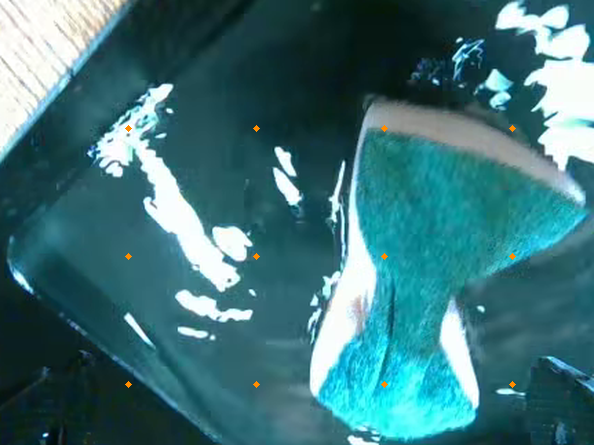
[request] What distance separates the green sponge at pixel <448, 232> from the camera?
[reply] 103 mm.
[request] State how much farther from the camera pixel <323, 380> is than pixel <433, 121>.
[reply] 27 mm.
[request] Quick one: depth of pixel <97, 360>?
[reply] 181 mm.
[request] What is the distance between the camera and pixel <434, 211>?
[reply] 102 mm.
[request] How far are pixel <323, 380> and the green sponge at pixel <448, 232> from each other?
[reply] 60 mm.
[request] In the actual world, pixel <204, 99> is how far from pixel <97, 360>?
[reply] 118 mm.
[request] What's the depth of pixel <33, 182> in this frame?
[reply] 126 mm.
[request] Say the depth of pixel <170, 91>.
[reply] 125 mm.
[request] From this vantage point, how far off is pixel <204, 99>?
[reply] 125 mm.
